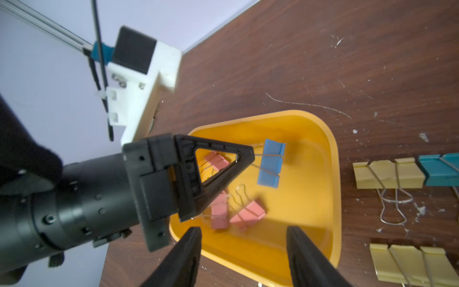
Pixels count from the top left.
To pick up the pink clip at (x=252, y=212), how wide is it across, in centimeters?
Roughly 2.7 centimeters

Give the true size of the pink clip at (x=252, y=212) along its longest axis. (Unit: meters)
Roughly 0.047 meters

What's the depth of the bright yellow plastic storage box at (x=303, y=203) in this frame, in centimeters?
Roughly 20.8 centimeters

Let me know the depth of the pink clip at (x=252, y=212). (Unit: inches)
Roughly 9.2 inches

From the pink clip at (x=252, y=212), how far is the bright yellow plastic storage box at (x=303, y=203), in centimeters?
Roughly 7.1 centimeters

